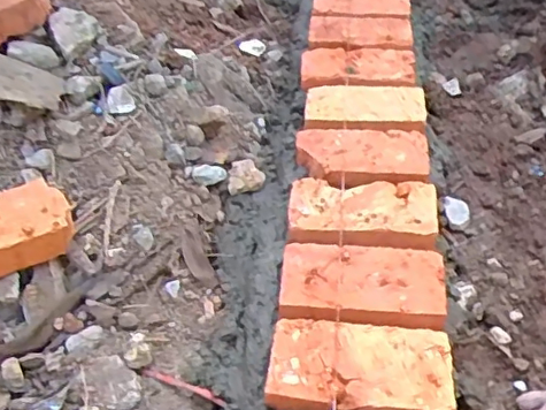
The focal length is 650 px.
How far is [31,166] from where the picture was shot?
700 mm

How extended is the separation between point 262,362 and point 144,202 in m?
0.249

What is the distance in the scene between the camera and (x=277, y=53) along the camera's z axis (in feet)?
3.345

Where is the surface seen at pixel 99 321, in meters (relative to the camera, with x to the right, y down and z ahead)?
(-0.176, 0.118, 0.656)

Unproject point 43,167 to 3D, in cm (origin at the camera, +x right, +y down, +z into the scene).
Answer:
(-25.1, -4.1, 70.4)

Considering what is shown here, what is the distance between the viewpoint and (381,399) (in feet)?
1.772

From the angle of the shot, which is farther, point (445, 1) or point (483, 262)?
point (445, 1)

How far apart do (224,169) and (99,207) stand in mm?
164

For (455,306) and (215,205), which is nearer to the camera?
(455,306)

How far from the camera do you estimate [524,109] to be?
0.939 meters

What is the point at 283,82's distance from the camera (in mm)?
954

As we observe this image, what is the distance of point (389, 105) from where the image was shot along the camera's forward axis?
0.829 meters

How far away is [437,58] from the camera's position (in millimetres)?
1055

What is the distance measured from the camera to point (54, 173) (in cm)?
71.1

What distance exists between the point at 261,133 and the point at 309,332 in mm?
378

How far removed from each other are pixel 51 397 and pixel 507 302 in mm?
473

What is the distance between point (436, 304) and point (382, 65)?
0.407 meters

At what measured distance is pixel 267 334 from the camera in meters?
0.621

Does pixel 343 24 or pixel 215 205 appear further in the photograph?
pixel 343 24

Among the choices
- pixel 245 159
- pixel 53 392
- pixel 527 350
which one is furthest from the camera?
pixel 245 159

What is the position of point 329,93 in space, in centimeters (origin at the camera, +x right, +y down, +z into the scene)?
(7.3, -14.4, 85.0)

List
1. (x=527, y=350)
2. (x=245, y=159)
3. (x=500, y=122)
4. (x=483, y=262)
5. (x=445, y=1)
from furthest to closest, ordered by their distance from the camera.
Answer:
1. (x=445, y=1)
2. (x=500, y=122)
3. (x=245, y=159)
4. (x=483, y=262)
5. (x=527, y=350)

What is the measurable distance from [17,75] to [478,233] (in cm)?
55.8
